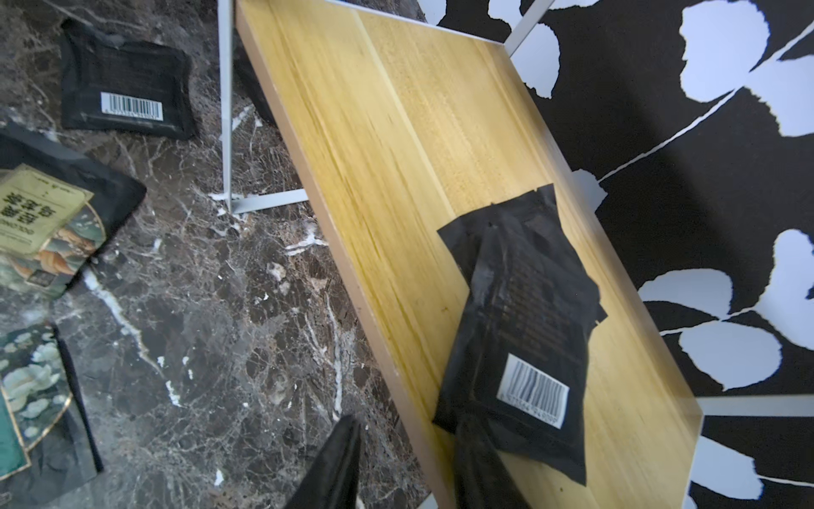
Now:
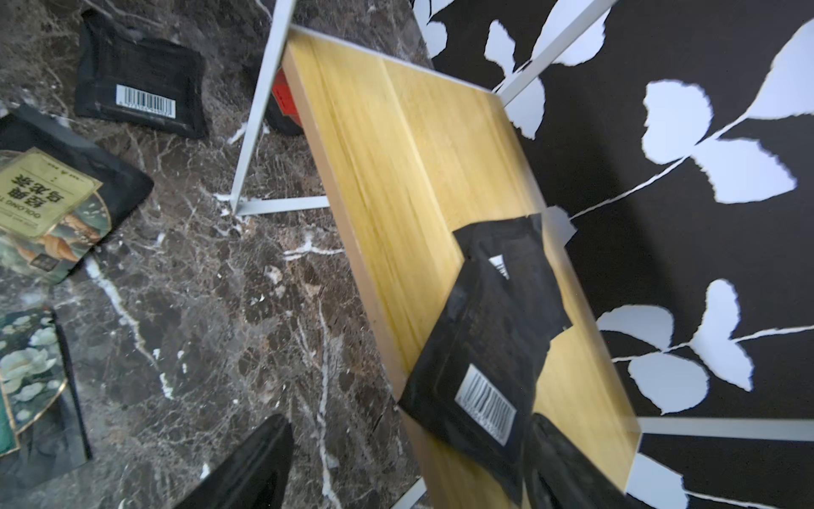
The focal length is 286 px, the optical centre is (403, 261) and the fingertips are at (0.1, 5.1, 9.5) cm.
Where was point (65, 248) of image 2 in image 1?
[61, 262]
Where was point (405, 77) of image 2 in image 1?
[385, 28]
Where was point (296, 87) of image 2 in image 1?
[251, 47]
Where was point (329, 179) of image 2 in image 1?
[295, 148]
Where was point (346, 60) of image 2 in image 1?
[310, 12]
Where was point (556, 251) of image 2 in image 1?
[585, 219]
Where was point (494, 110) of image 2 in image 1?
[498, 62]
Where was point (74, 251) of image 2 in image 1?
[69, 264]
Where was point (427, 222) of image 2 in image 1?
[426, 202]
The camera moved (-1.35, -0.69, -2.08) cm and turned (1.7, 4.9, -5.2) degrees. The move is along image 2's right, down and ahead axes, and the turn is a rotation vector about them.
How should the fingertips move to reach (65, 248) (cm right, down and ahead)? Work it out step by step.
Same point in image 1: (61, 262)
Lens distortion: small
With the camera's turn undone = (61, 262) rotated by (-1.7, -4.9, 5.2) degrees = (-4, 235)
Parallax in x = -4 - 65 = -69 px
Pixels from centre = -4 - 403 = -407 px
Depth = (focal length * move right - pixels from centre * move ahead) / parallax = (286 * (-1.35) - (-407) * (-2.08)) / (-69) = (-386.1 - 846.56) / (-69) = -1232.66 / (-69) = 17.9 cm
Right of the camera = (x - centre x) * depth / focal length = (65 - 403) * 17.9 / 286 = -21.2 cm
Down from the camera = (y - centre y) * depth / focal length = (248 - 261) * 17.9 / 286 = -0.8 cm
From the fingertips = (right, down, depth) - fingertips = (-21.2, -0.8, 17.9) - (0.1, 5.1, 9.5) = (-21.3, -5.9, 8.4) cm
Would closing now pinch that exact spot? no
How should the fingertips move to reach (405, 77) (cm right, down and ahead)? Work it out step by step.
Same point in image 1: (385, 28)
Lens distortion: small
With the camera's turn undone = (385, 28) rotated by (-1.7, -4.9, 5.2) degrees = (382, 39)
Parallax in y = 39 - 77 = -38 px
Pixels from centre = 39 - 261 = -222 px
Depth = (focal length * move down - pixels from centre * move ahead) / parallax = (286 * (-0.69) - (-222) * (-2.08)) / (-38) = (-197.34 - 461.76) / (-38) = -659.1 / (-38) = 17.3 cm
Right of the camera ~ 0.1 cm
Down from the camera ~ -10.4 cm
From the fingertips = (right, down, depth) - fingertips = (0.1, -10.4, 17.3) - (0.1, 5.1, 9.5) = (0.0, -15.5, 7.8) cm
Would closing now pinch that exact spot? no
